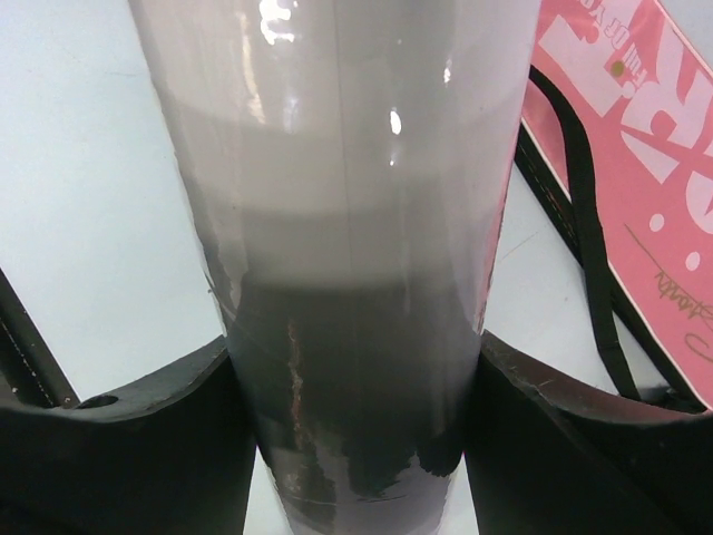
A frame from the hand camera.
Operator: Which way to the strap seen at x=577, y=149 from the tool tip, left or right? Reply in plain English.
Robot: With respect to the fingers, the strap seen at x=577, y=149 is located on the right.
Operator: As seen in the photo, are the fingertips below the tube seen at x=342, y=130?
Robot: Yes.
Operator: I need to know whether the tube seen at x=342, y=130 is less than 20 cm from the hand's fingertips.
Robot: Yes.
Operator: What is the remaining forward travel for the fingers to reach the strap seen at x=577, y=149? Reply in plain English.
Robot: The remaining forward travel before the fingers are even with the strap seen at x=577, y=149 is 0.196 m.
